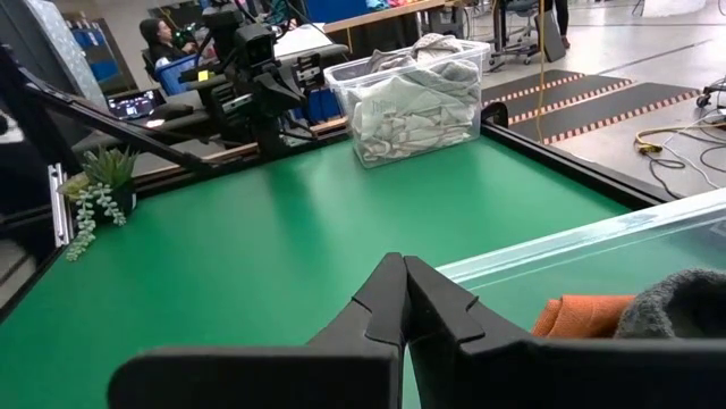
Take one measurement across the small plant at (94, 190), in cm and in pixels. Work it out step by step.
True size ~ 18.1 cm
Edges: (84, 251), (102, 148)
Apparent size = sqrt((102 - 84)**2 + (251 - 148)**2) = 105 px
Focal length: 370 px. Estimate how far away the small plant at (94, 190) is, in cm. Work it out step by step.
Distance = focal length * true size / apparent size = 370 * 18.1 / 105 = 63.8 cm
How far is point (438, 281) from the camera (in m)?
0.085
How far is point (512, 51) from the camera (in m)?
4.825
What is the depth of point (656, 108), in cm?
274.0
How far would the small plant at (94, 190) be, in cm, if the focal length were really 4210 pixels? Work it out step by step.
Distance = focal length * true size / apparent size = 4210 * 18.1 / 105 = 725.7 cm
